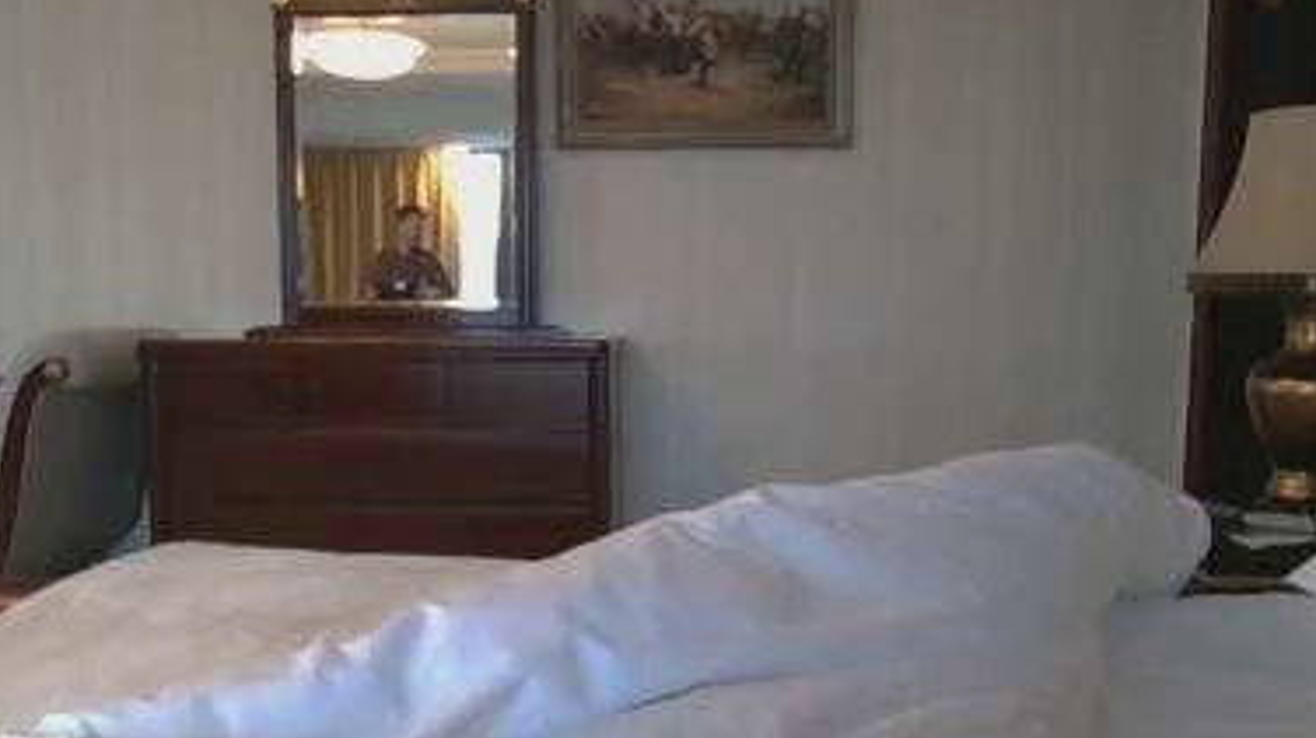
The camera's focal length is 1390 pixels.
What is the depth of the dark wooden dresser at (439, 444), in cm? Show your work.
Physical size ≈ 108.7 cm
Edges: (148, 444), (610, 444)
Size in pixels = 610 − 148 = 462 px
Depth = focal length × physical size ÷ size in pixels = 1390 × 108.7 ÷ 462 = 327.0 cm
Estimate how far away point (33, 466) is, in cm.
302.8
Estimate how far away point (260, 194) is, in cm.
356.7
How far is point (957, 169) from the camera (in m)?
3.510
